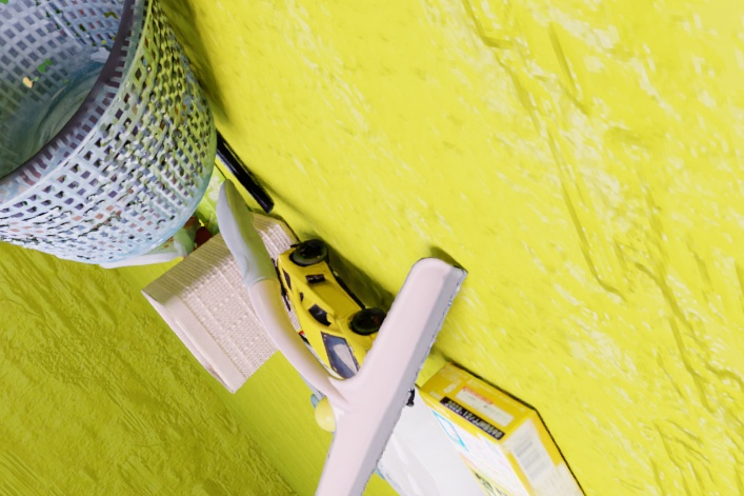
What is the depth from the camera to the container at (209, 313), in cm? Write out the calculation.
Edges: (176, 335), (295, 236)
Real size across the line of sight ≈ 12.0 cm
Apparent size = √((295 − 176)² + (335 − 236)²) = 155 px
Focal length ≈ 970 px
Distance = focal length × real size / apparent size = 970 × 12.0 / 155 = 75.1 cm
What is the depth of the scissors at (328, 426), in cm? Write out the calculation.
Edges: (310, 388), (386, 478)
Real size across the line of sight ≈ 14.3 cm
Apparent size = √((386 − 310)² + (478 − 388)²) = 118 px
Distance = focal length × real size / apparent size = 970 × 14.3 / 118 = 117.6 cm
